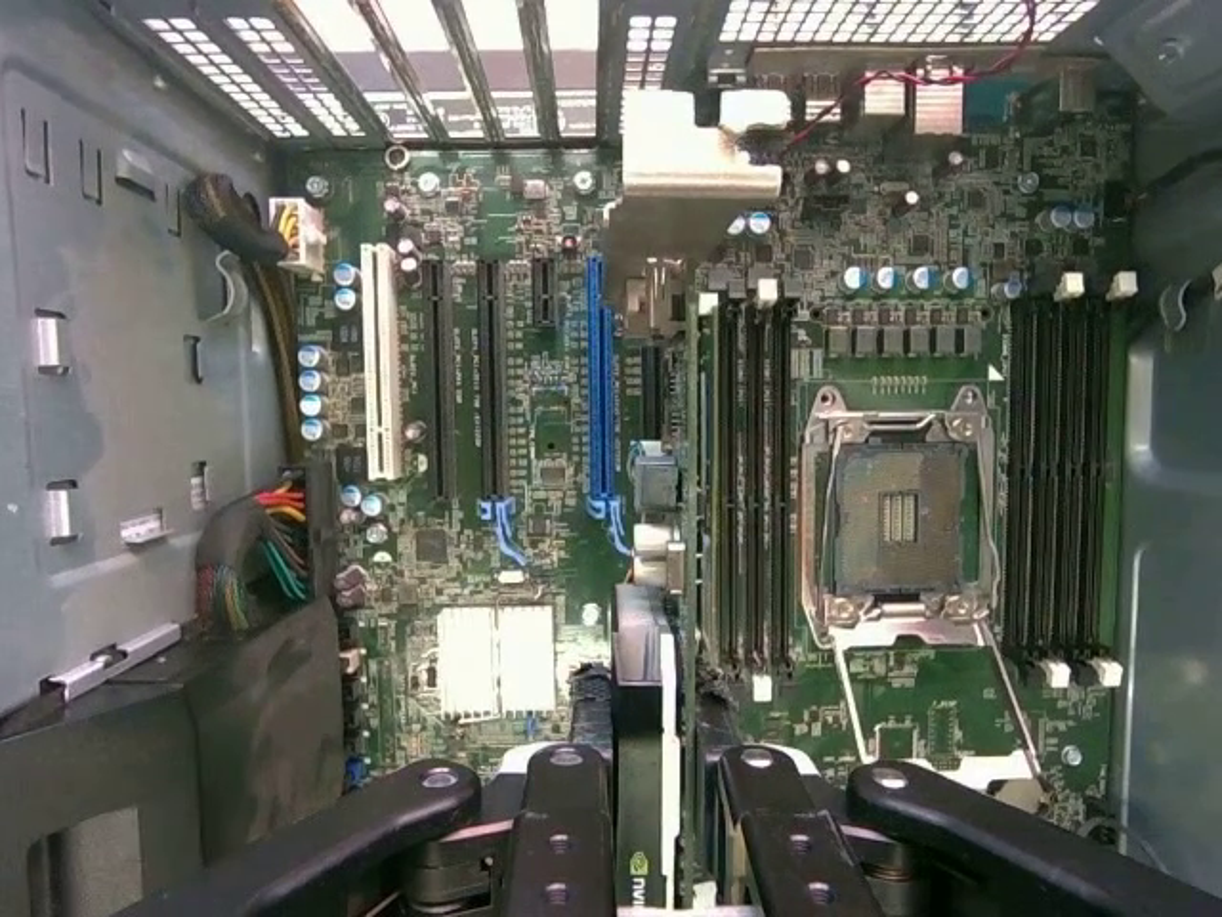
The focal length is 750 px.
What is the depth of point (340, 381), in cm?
28.5
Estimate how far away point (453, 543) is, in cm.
29.1
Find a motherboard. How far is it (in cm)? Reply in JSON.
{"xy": [892, 352], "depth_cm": 28.7}
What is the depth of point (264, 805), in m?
0.211
